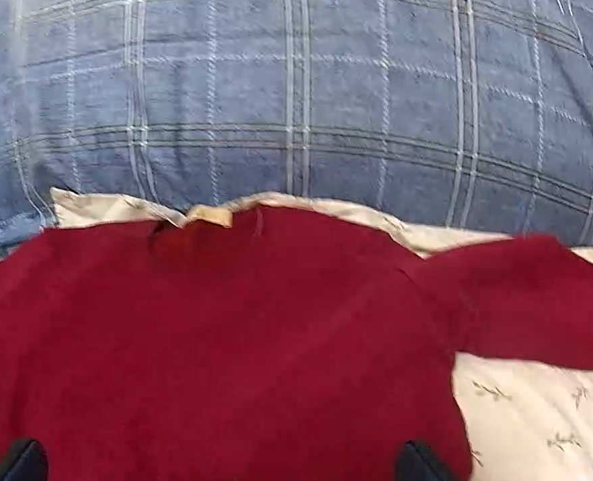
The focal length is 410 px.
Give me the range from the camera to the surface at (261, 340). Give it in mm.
Around 230 mm
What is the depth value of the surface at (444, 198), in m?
Around 0.356 m
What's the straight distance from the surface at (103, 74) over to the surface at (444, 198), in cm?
Around 33.2 cm
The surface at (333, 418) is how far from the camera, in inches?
Around 7.3 in
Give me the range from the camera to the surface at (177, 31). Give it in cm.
Around 33.5 cm
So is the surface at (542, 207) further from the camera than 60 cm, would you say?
Nope
